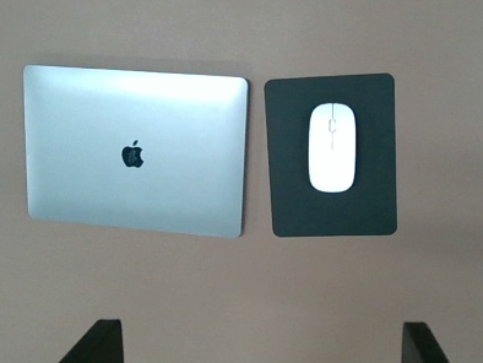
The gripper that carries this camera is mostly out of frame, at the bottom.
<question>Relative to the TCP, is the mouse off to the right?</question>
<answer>yes</answer>
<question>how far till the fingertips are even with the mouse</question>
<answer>Around 44 cm to go.</answer>
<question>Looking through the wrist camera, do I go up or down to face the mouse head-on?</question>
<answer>In the picture, up.</answer>
